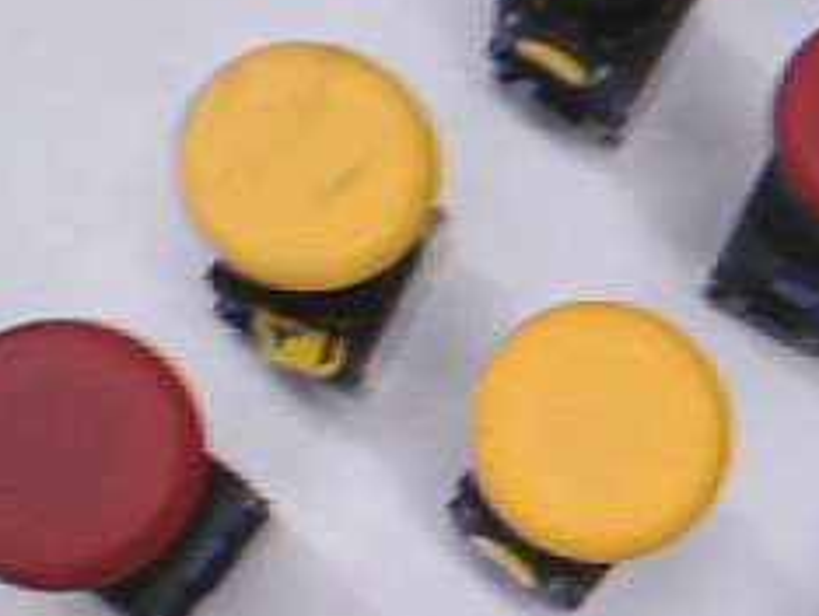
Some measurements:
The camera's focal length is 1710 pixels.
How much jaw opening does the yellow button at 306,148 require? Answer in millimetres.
roughly 36 mm
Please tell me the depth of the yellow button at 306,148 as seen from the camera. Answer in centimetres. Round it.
That's 25 cm.
